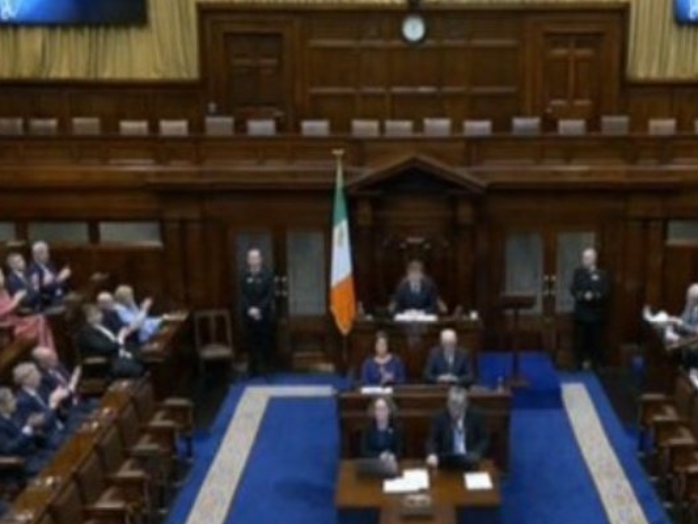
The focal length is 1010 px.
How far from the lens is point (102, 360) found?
1082cm

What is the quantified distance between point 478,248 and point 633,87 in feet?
13.0

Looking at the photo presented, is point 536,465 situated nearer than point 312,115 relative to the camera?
Yes

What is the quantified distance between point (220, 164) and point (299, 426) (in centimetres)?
351

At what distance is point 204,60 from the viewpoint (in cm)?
1455

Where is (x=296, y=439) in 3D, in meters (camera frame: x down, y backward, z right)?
(1.82, -10.48, -0.53)

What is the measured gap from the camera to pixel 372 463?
8063 mm

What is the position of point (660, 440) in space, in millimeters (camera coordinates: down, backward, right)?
(1635, -9026, 2845)

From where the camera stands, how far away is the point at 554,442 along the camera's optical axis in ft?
33.4

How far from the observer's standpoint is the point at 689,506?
805 cm

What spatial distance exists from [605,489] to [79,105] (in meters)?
9.71

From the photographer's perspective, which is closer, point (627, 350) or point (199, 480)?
point (199, 480)

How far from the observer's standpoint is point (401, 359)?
10857 mm

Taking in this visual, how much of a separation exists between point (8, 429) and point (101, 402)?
1.16 metres

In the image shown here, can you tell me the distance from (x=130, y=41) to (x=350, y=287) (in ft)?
19.7

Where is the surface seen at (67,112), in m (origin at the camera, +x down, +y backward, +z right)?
(-2.21, -15.10, -4.10)

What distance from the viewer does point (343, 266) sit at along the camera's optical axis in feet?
36.1

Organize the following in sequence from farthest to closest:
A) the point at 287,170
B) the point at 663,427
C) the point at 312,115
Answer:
the point at 312,115 > the point at 287,170 > the point at 663,427

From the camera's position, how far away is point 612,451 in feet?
32.5

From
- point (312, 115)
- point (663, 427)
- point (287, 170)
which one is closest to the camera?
point (663, 427)

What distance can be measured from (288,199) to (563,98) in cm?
452

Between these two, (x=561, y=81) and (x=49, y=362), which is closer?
(x=49, y=362)

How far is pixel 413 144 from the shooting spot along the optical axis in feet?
40.1
